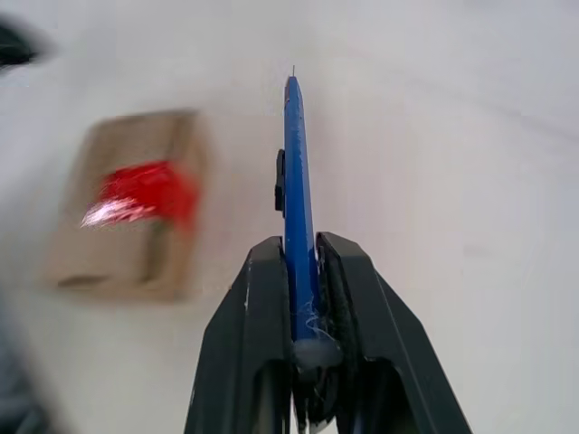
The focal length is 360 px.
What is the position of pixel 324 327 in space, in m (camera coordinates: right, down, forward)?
(0.008, 0.021, 0.068)

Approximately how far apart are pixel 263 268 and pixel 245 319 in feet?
0.044

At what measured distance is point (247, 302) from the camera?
66mm

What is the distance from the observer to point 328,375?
0.205 feet

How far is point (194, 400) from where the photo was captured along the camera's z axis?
54 millimetres

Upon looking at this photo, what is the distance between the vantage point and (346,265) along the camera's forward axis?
74mm

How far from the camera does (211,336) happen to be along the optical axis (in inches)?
2.43

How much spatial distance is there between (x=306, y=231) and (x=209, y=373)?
4.2 centimetres

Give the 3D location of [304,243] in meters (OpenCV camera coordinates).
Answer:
(0.006, 0.006, 0.084)

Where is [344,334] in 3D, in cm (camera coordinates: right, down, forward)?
(1.1, 2.1, 6.4)

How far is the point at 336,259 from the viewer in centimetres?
7.7

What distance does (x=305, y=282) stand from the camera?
7.4cm

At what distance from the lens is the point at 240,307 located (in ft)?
0.216

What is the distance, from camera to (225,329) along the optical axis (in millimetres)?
62
